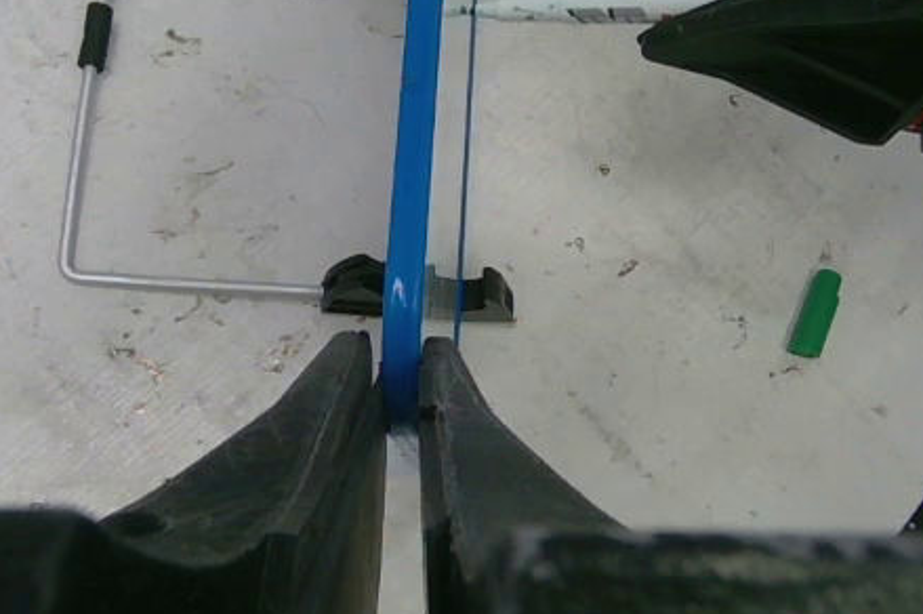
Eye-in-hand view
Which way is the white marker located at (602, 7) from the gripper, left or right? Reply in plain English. Hmm, right.
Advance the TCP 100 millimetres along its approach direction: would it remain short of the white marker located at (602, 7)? yes
